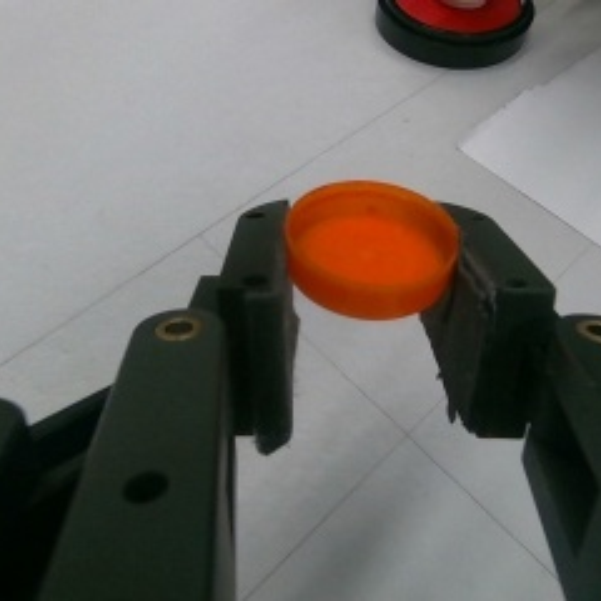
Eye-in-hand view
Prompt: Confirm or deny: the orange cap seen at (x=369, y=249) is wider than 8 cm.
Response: no

